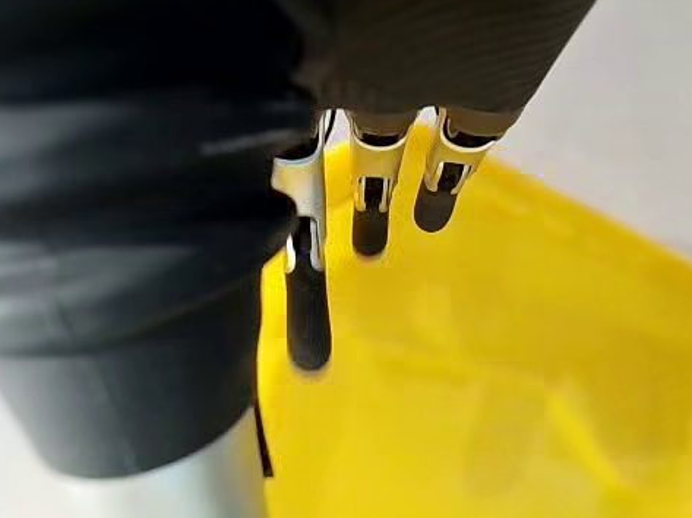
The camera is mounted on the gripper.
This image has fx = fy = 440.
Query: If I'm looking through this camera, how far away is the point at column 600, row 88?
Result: Around 31.5 centimetres
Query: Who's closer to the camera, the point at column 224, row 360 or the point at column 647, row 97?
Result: The point at column 224, row 360
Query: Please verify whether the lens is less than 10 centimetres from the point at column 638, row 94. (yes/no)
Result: No
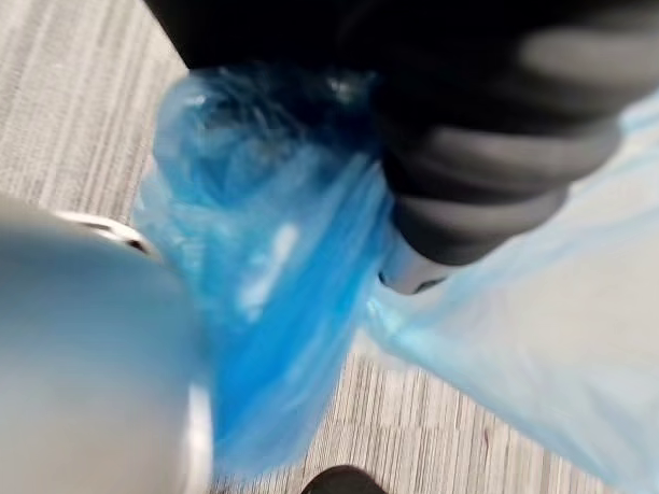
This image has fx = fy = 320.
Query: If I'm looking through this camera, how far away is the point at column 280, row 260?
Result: Around 8.4 centimetres
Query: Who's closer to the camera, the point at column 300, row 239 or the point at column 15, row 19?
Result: The point at column 300, row 239
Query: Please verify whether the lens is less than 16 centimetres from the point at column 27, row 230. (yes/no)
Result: Yes
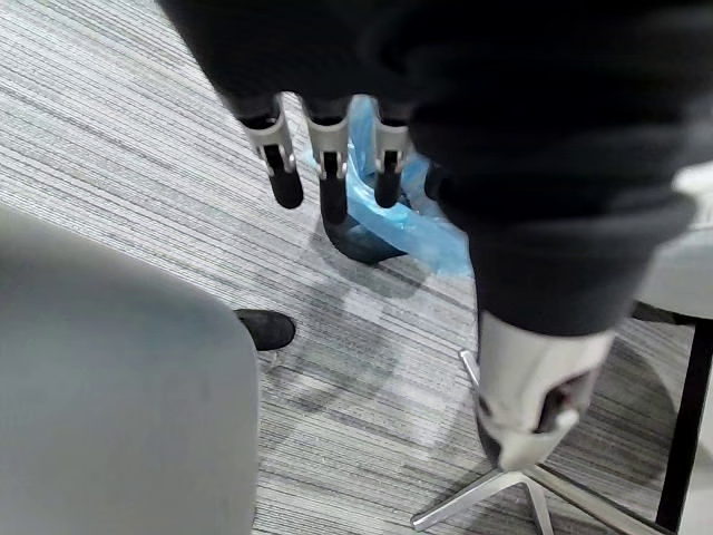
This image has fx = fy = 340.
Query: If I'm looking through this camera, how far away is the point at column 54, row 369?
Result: Around 10.6 centimetres
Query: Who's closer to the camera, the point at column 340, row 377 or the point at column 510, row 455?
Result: The point at column 510, row 455
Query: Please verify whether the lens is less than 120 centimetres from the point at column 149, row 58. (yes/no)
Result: Yes
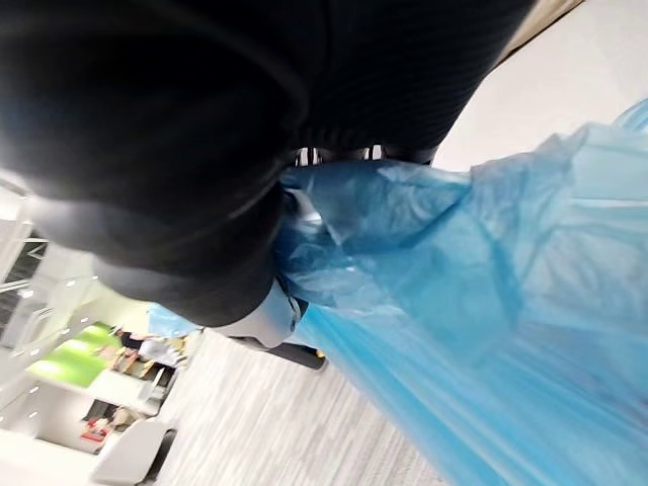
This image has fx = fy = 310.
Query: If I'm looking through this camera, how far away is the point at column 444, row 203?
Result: Around 9.2 centimetres
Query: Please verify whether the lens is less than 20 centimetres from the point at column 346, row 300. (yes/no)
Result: Yes
